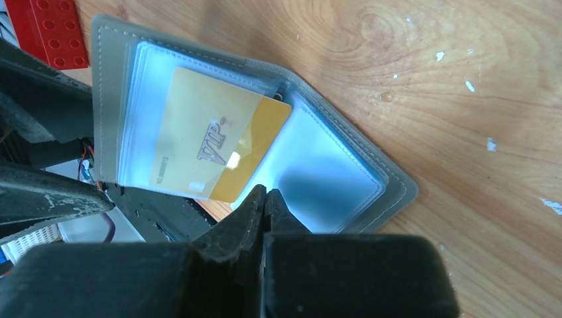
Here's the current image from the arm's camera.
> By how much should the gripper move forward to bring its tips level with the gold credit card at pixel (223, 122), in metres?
Around 0.014 m to go.
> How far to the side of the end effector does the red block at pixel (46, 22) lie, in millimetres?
202 mm to the left to line up with the red block at pixel (46, 22).
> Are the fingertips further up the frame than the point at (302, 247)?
Yes.
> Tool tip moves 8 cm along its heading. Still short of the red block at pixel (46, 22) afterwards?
Yes.
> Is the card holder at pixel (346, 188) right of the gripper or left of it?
Right, judging by the image.
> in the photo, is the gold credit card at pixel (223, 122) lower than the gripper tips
No.
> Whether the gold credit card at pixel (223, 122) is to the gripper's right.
No.
